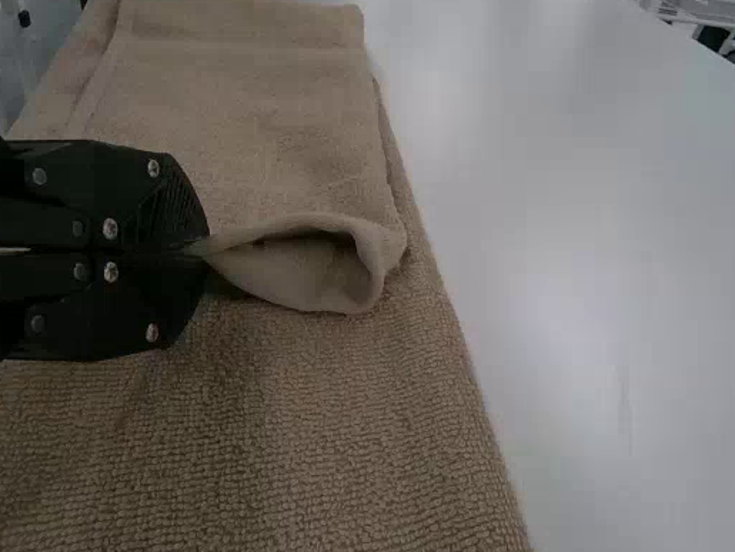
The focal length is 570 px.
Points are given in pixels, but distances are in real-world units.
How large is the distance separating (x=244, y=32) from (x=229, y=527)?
0.321 meters

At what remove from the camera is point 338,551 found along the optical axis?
0.155 m

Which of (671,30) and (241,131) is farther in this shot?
(671,30)

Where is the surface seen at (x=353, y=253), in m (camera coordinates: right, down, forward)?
(-0.006, -0.009, 0.226)

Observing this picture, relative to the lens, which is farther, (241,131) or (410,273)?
(241,131)

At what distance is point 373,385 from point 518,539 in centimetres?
6.5

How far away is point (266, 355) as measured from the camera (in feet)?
0.660

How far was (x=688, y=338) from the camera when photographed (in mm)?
243

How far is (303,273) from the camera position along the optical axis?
0.219 meters

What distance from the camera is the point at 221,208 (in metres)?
0.247

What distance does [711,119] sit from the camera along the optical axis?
0.430 metres

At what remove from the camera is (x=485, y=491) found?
6.54 inches

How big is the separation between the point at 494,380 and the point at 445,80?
10.80 inches

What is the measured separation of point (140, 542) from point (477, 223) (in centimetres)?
20.0

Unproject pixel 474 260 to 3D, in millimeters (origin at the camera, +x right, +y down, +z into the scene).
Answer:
(50, -8, 263)

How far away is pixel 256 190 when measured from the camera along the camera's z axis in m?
0.258

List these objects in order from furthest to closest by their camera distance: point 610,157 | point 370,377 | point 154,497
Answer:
point 610,157, point 370,377, point 154,497

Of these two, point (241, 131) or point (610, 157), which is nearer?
point (241, 131)

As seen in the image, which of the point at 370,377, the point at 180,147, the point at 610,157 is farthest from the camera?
the point at 610,157

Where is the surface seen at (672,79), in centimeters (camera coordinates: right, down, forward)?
(27.7, -17.9, 48.5)

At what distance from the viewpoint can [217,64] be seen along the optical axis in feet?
1.107

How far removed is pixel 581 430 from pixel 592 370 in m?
0.031

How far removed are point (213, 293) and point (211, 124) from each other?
0.381 feet
